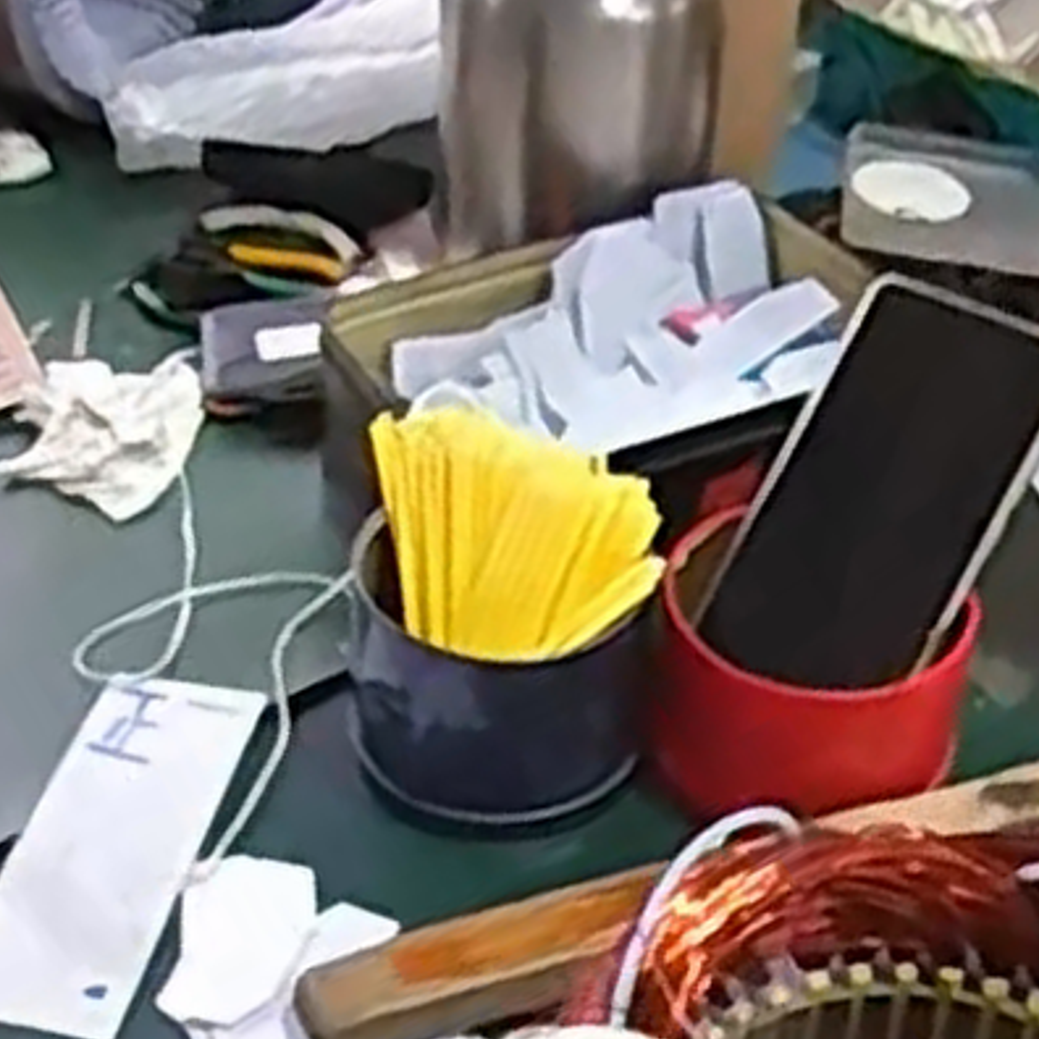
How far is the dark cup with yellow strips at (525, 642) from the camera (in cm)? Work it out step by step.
Edge pixels: (483, 410), (483, 827)
Real size ≈ 13.7 cm
Apparent size = 827 − 410 = 417 px
Focal length ≈ 1870 px
Distance from the camera = focal length × real size ÷ apparent size = 1870 × 13.7 ÷ 417 = 61.4 cm
